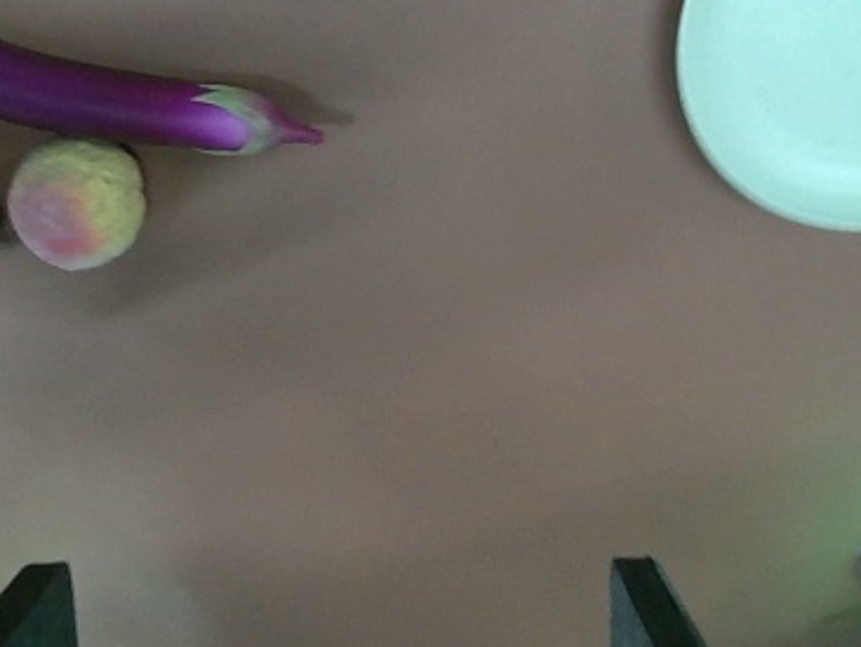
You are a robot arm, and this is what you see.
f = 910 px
For someone standing in front of the camera and facing it, is the mottled pink-and-green fruit at x=76, y=203 to their left or right?
=> Right
After spinning the image a full circle, would the mottled pink-and-green fruit at x=76, y=203 lie left or right of centre?
=> Left
